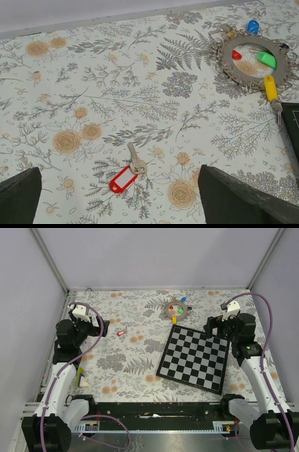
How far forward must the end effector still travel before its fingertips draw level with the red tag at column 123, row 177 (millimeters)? 132
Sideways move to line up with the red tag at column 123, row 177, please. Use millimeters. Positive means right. 3
